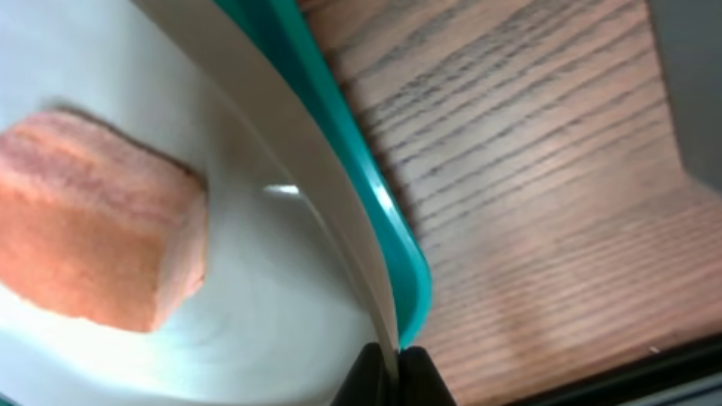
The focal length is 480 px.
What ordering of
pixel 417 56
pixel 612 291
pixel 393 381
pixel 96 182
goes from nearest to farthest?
pixel 393 381 < pixel 96 182 < pixel 417 56 < pixel 612 291

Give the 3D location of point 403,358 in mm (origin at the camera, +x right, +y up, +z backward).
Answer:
(8, -27, -85)

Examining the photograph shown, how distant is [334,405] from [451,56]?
0.107 m

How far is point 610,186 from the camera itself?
16.7 centimetres

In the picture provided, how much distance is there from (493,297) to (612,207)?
5.9 cm

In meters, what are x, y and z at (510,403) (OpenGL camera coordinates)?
(0.075, -0.101, -0.237)

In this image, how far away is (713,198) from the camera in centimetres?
17.0

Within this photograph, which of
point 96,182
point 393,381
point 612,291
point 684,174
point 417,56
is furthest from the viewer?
point 612,291

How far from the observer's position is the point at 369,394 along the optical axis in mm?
71

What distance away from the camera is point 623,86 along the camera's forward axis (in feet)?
0.478

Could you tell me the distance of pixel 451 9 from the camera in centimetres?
13.3

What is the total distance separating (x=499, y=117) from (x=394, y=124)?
0.111ft

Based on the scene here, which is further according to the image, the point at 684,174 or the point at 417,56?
the point at 684,174

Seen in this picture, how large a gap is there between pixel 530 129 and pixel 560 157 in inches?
0.64

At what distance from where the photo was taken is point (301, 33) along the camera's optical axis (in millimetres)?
121

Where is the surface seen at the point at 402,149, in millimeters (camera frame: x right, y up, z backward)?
(14, 18, -158)

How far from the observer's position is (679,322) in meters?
0.207

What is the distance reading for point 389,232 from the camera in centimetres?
15.6

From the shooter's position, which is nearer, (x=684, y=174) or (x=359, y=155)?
(x=359, y=155)

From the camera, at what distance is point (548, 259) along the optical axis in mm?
185

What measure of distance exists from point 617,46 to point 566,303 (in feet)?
0.358

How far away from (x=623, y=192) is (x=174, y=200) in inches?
5.86
